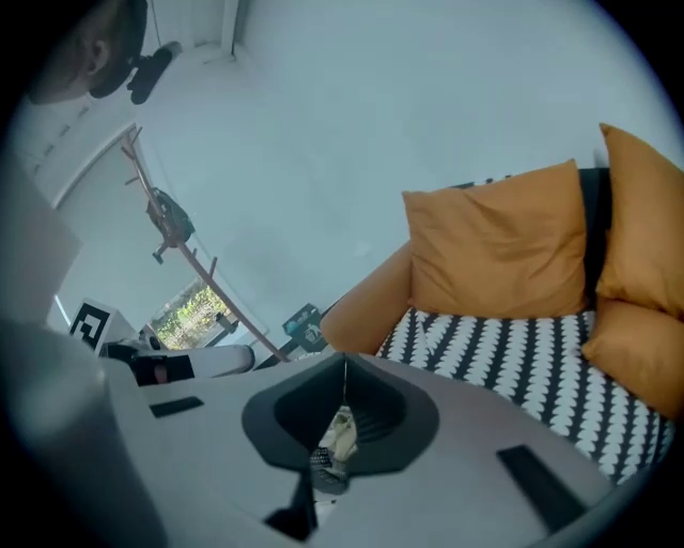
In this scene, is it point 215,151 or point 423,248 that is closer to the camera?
point 423,248

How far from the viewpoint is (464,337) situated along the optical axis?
1.072 ft

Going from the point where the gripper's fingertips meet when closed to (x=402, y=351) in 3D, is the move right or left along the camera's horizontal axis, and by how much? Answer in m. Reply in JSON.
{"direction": "right", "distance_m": 0.165}

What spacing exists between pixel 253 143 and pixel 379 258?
49.84 inches

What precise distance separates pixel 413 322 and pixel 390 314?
72 millimetres

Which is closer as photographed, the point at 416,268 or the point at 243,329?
the point at 416,268

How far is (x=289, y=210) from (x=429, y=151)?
941mm

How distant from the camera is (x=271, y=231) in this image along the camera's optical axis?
1063 millimetres

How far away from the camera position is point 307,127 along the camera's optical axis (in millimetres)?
815

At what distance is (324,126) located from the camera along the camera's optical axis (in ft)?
2.401

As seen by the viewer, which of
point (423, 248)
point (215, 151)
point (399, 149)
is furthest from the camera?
point (215, 151)

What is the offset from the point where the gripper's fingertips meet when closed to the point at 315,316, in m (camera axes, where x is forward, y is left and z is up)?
(0.929, 0.173, -0.220)

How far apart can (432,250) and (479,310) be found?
0.197 metres

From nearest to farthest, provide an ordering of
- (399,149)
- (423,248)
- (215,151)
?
1. (423,248)
2. (399,149)
3. (215,151)

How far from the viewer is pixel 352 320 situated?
1.382ft

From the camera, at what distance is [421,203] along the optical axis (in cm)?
41.7

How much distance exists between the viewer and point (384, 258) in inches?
43.20

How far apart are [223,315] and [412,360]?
4.671 feet

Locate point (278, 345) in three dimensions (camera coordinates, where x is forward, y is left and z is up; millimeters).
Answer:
(1165, 511, -555)

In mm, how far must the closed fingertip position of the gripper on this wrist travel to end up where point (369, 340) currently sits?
373

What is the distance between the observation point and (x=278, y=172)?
1.010 m

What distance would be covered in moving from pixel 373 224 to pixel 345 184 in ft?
0.997

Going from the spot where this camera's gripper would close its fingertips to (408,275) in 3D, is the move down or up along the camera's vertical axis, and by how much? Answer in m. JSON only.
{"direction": "up", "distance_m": 0.051}

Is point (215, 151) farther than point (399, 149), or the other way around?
point (215, 151)

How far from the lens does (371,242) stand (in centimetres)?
109.4

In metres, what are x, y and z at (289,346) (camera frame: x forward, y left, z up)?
(1.195, 0.432, -0.571)

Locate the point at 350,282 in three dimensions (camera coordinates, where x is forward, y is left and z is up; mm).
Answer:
(1392, -60, -62)
